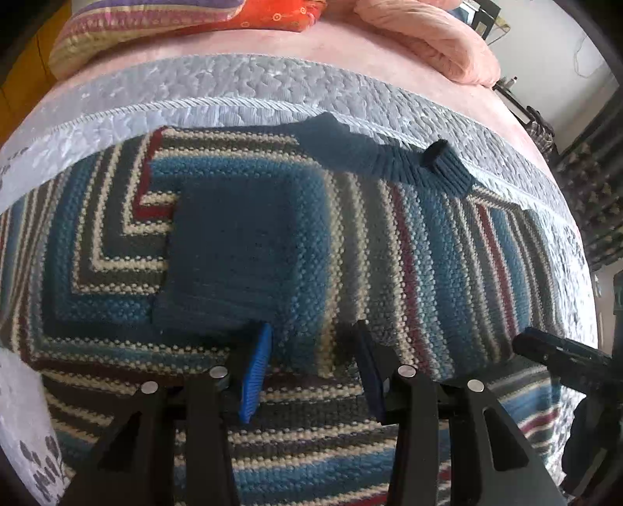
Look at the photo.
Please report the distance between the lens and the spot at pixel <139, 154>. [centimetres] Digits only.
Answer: 13.3
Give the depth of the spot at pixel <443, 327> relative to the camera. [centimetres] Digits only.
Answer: 13.6
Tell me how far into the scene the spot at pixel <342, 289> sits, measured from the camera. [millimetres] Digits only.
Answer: 131
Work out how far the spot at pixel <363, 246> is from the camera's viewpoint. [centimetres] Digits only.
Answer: 14.0
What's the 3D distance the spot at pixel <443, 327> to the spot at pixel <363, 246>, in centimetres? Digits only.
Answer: 7.7
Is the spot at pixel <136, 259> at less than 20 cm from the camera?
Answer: Yes
